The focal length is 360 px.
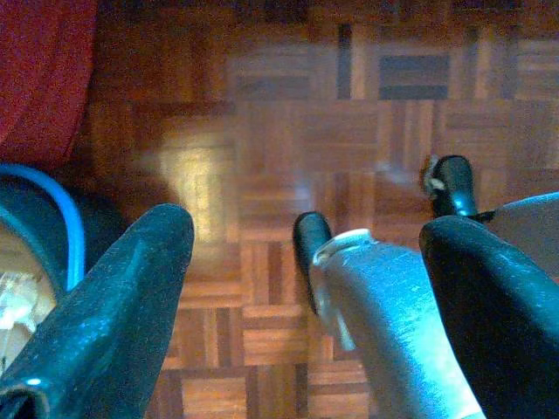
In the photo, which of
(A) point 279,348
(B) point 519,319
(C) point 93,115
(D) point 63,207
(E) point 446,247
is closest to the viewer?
(B) point 519,319

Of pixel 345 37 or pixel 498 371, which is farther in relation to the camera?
pixel 345 37

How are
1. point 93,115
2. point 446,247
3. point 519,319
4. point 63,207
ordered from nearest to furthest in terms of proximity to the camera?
1. point 519,319
2. point 446,247
3. point 63,207
4. point 93,115

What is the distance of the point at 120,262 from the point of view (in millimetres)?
66

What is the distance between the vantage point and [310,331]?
667 millimetres

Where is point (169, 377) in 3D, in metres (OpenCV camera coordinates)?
(-0.225, 0.324, 0.672)

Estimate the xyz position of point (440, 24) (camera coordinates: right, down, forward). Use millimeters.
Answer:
(271, -328, 606)

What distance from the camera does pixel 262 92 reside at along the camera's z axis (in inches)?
23.74

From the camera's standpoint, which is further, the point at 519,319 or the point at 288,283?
the point at 288,283

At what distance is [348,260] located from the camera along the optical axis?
0.905ft

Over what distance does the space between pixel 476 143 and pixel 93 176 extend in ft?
2.263

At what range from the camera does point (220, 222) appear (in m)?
0.629

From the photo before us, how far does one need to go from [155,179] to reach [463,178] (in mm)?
545

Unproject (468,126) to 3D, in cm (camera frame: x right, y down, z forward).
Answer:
(33.4, -15.4, 63.5)

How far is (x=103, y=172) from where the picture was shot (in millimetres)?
602

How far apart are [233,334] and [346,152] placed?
0.400m

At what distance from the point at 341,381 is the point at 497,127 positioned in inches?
22.30

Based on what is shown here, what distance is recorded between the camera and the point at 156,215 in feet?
0.288

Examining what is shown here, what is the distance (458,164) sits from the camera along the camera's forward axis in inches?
24.58

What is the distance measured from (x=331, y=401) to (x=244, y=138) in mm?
537

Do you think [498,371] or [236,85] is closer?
[498,371]

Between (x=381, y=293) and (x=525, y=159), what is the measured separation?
0.622 meters

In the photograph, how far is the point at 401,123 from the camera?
62.7cm
